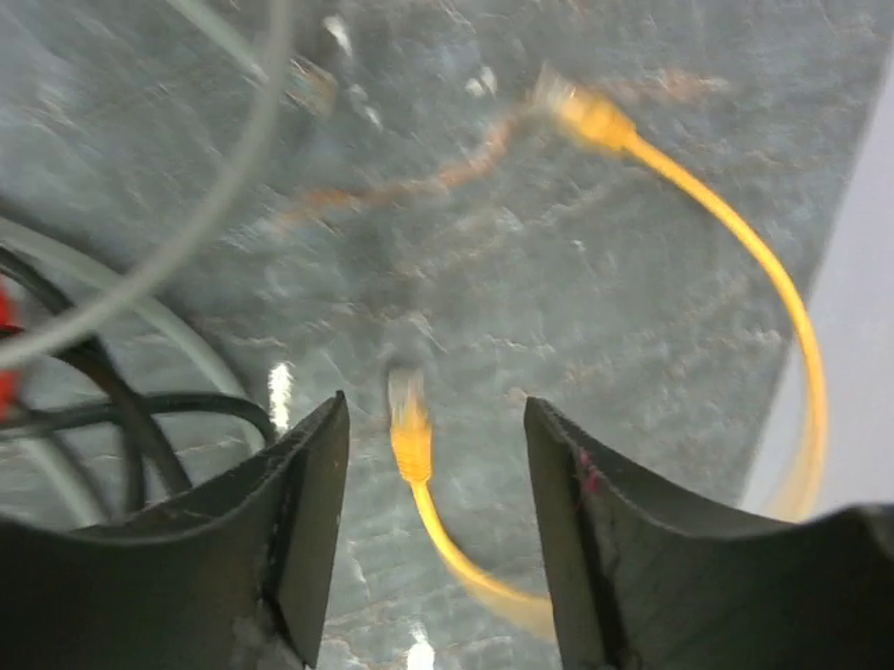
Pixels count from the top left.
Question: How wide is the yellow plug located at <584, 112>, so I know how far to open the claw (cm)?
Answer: Side to side, the width of the yellow plug located at <584, 112> is about 1.6 cm.

